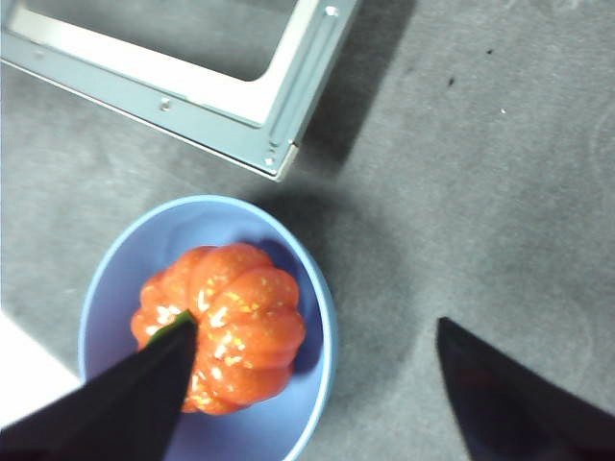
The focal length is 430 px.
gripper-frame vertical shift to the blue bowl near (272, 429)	3.8 inches down.
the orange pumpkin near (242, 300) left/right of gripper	Left.
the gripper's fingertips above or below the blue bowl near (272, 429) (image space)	Above.
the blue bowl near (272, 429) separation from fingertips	4.5 inches.
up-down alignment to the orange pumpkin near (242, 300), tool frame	1.0 inches down.
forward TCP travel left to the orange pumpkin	2.4 inches.
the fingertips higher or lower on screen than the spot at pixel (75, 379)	Higher.
